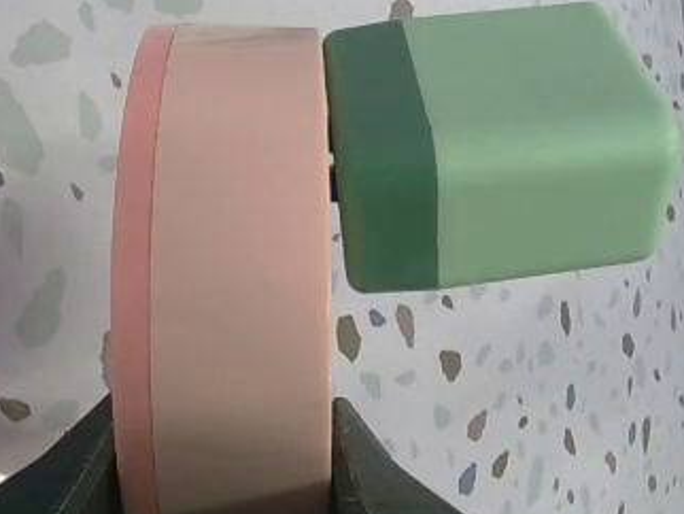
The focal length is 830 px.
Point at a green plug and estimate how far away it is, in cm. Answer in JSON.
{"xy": [498, 149], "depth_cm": 10.6}
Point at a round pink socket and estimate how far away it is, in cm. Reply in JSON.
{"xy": [221, 287], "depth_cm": 10.2}
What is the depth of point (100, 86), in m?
0.248
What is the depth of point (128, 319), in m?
0.101
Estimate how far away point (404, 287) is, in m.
0.118
